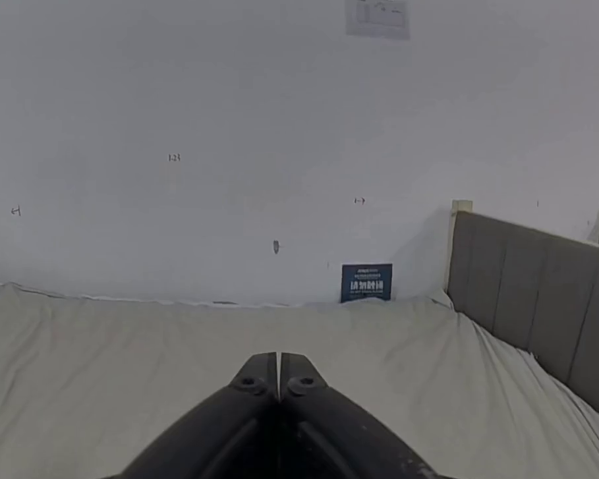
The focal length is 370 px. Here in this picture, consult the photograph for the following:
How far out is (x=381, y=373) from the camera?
76.1cm

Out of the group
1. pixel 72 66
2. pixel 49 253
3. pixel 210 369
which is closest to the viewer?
pixel 210 369

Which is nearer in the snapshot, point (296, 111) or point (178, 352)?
point (178, 352)

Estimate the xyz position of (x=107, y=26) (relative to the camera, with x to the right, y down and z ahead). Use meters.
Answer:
(-0.662, -0.715, 1.026)

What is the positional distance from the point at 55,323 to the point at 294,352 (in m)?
0.646

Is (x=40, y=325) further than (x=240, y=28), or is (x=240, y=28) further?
(x=240, y=28)

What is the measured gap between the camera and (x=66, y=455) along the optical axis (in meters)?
0.441

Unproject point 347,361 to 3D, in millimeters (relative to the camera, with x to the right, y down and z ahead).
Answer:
(109, 277, 821)

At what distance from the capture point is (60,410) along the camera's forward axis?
538mm

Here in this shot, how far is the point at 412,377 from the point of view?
0.738 m

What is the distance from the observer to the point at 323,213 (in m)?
1.223

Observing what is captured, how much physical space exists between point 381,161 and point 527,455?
964 millimetres

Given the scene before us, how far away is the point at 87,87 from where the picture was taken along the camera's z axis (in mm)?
1067

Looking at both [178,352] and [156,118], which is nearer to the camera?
[178,352]

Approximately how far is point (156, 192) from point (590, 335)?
1.225 metres

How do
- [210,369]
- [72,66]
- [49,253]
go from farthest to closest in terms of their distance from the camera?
1. [49,253]
2. [72,66]
3. [210,369]

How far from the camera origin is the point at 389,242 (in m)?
1.262

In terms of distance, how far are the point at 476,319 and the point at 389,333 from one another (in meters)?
0.260

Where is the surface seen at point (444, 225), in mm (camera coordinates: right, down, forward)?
(514, -43, 1268)

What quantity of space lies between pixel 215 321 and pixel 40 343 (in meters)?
0.473

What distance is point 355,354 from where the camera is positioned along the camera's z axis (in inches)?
33.60

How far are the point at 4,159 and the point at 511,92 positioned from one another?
1932 mm

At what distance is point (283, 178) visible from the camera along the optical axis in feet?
3.902
